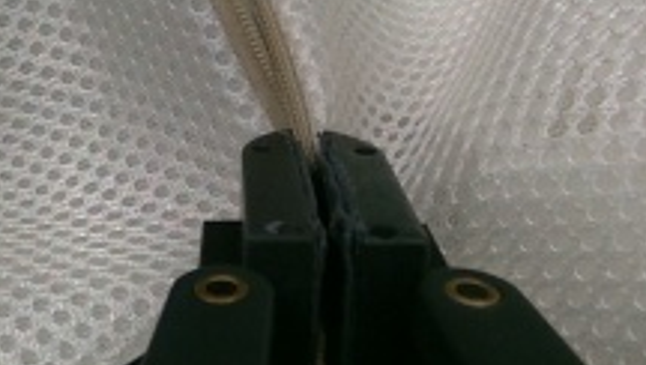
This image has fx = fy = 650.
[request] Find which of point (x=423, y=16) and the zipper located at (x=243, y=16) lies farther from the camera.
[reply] It would be point (x=423, y=16).
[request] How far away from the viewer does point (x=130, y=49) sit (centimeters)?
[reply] Point (x=130, y=49) sits about 11.3 centimeters away.
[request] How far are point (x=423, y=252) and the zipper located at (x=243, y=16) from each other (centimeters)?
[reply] Estimated: 5.6 centimeters.
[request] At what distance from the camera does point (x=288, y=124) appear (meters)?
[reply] Roughly 0.111 meters from the viewpoint.
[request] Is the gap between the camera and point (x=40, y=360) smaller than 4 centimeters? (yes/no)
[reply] no
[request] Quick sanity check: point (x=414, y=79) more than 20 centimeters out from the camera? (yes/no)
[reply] no
